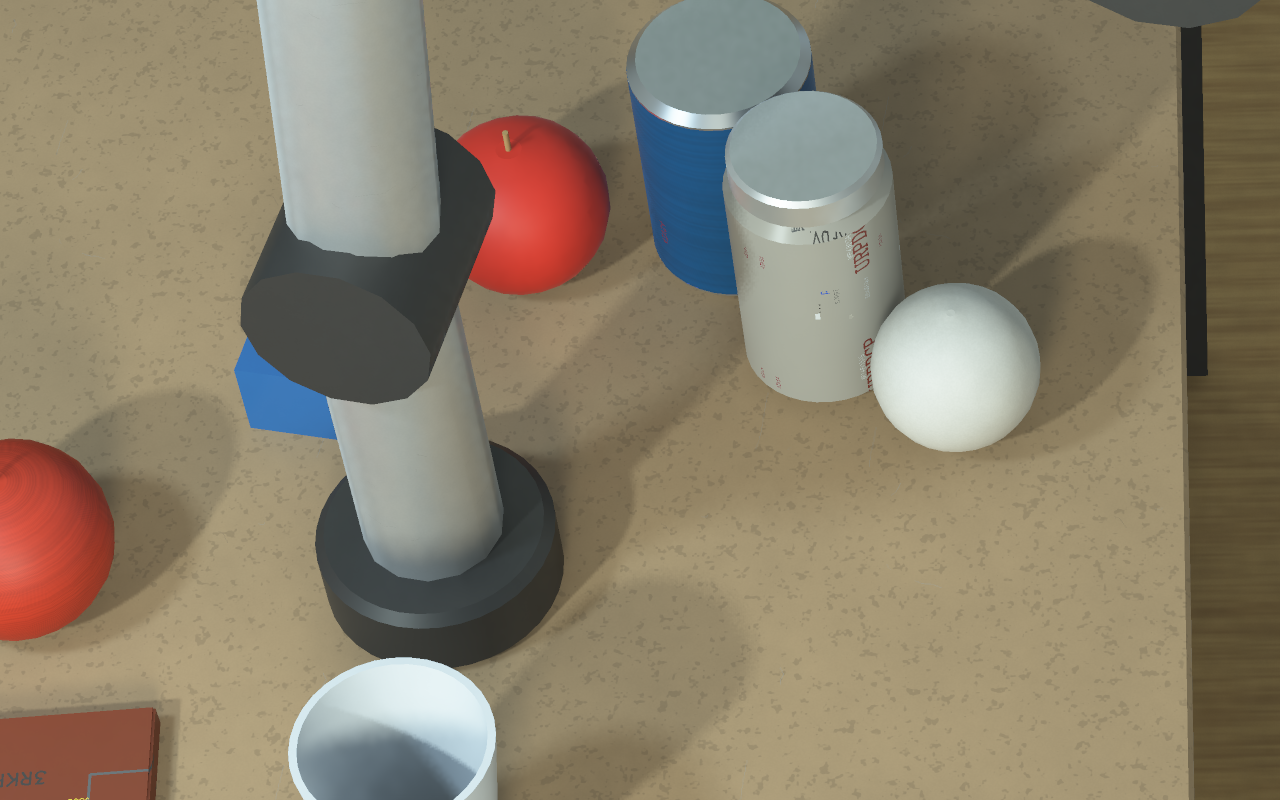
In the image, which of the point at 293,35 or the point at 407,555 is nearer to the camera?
the point at 293,35

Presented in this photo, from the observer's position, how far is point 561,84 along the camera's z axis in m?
1.915

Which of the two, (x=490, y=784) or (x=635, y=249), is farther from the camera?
(x=635, y=249)

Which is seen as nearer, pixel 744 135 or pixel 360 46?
pixel 360 46

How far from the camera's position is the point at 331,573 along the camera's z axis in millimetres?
1720

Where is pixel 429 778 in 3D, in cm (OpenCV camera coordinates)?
(-7.8, 14.1, 165.9)

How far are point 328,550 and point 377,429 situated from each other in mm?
101

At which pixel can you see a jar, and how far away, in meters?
(812,242), 1.706 meters

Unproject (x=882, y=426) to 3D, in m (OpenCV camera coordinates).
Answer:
(0.097, 0.011, 1.778)

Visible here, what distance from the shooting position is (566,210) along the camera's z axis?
5.895 ft

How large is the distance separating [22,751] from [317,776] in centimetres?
15.2

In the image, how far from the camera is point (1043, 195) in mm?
1845

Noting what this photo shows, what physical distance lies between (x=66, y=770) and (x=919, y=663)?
0.329 m

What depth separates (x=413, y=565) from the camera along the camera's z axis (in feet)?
5.593

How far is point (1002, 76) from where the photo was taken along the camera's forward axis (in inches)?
74.38

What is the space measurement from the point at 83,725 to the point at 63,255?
0.831 ft

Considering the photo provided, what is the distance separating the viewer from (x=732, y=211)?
1.720 meters

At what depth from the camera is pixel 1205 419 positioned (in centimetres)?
269.2
